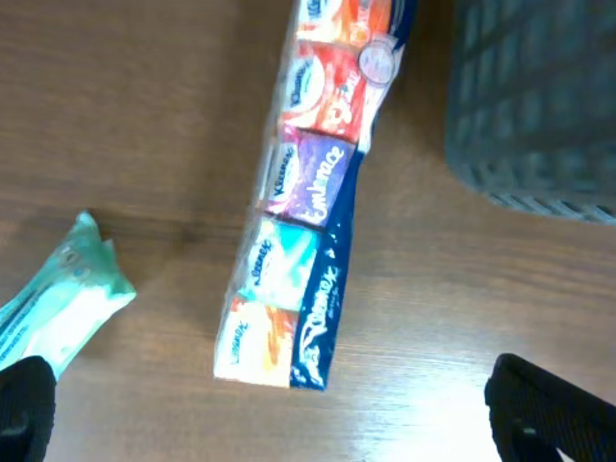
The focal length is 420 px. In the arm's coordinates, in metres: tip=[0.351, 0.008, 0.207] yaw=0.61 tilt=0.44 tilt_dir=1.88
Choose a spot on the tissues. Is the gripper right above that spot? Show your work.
Tissues: at (55, 298)
Going straight down, the gripper lands at: (249, 278)
Offset right in the image ≈ -0.116 m
Offset up in the image ≈ -0.012 m
Image right, in the arm's axes = (cos(yaw), sin(yaw)) = (cos(0.61), sin(0.61)) = (0.820, 0.573)
Image up, in the arm's axes = (-sin(yaw), cos(yaw)) = (-0.573, 0.820)
Move = offset right * image right + offset up * image up = -0.116 * (0.820, 0.573) + (-0.012) * (-0.573, 0.820) = (-0.088, -0.076) m
Target = tip + move = (0.351, 0.008) + (-0.088, -0.076) = (0.263, -0.068) m
Distance to move = sqrt((-0.088)^2 + (-0.076)^2) = 0.116 m
Lined up (within 0.02 m)? 0.116 >= 0.02, so no
